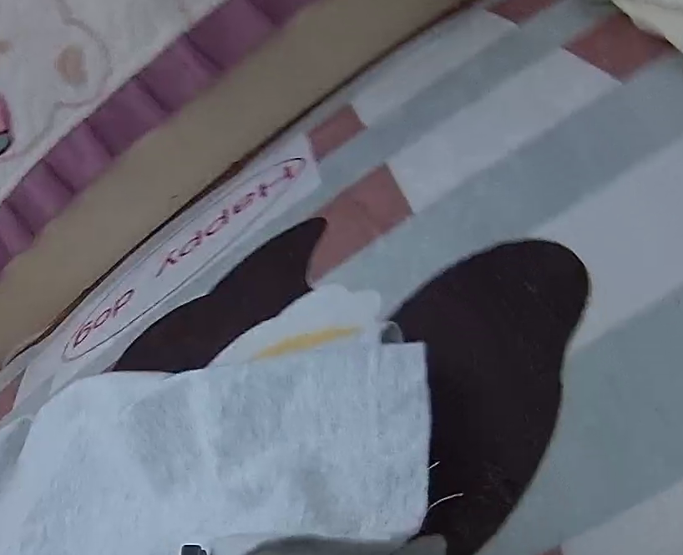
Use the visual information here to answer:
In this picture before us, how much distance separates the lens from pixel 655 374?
18.3 cm

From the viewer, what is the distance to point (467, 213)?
0.979 ft

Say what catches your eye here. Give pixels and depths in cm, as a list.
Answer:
- striped rug (676, 308): 19.3 cm

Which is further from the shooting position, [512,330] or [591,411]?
[512,330]

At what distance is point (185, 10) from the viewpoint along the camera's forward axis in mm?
461

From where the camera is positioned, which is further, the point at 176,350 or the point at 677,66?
the point at 176,350

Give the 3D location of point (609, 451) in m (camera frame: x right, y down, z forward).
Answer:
(0.084, 0.048, 0.174)

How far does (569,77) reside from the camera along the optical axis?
12.77 inches

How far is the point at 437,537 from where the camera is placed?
18.4 cm

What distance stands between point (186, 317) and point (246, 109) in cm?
20.9

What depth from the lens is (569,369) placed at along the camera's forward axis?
205 millimetres

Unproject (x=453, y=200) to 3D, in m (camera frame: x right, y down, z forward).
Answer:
(0.057, -0.040, 0.312)

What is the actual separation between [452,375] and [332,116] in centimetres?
30.5

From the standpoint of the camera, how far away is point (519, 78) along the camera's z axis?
0.36m

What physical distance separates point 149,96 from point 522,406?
1.354 ft

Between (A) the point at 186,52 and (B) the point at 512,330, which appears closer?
(B) the point at 512,330

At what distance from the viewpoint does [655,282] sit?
8.12 inches

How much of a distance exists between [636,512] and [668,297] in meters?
0.08
